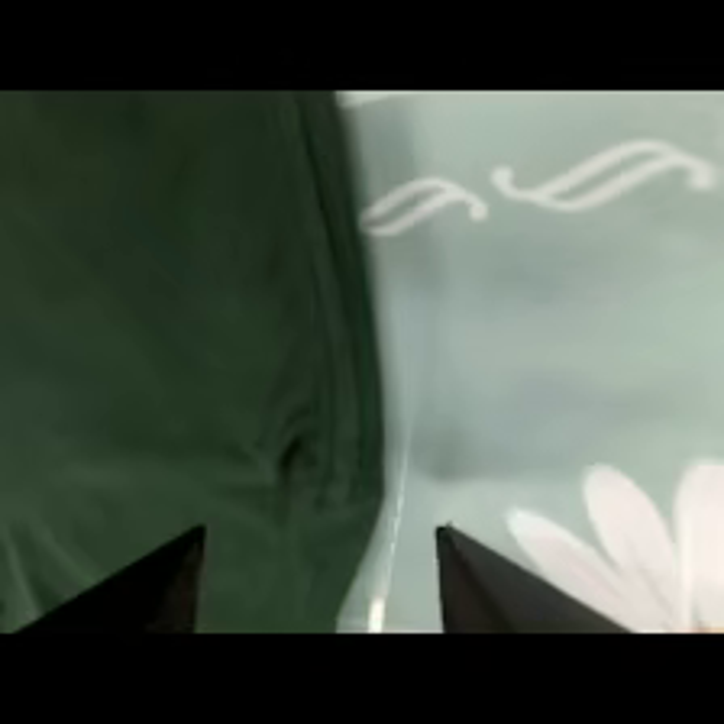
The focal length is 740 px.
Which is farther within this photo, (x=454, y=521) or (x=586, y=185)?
(x=454, y=521)

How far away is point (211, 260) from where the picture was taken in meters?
0.18

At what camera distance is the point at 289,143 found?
15.3 cm

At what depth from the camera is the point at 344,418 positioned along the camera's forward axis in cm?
18.6

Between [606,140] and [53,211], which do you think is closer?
[606,140]

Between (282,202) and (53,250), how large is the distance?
0.257ft

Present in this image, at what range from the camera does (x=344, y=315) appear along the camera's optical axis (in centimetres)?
17.0

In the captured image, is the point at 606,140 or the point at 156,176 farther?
the point at 156,176

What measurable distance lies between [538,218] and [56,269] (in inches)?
5.29

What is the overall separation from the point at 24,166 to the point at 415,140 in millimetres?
108

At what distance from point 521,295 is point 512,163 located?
2.6 cm

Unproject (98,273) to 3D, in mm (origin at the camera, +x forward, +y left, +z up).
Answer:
(203, 59, 35)

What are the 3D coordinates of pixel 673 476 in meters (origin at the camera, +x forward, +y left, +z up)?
(0.154, -0.074, -0.015)

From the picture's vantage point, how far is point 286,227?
0.17 meters

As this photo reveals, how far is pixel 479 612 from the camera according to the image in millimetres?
161

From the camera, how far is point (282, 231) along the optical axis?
0.17 metres

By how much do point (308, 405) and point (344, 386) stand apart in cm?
1.2

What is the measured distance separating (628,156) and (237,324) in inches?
3.90

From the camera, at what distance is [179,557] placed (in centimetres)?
17.0

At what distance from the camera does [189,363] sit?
0.667 ft

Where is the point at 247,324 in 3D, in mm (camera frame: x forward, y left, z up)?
(188, 17, 20)
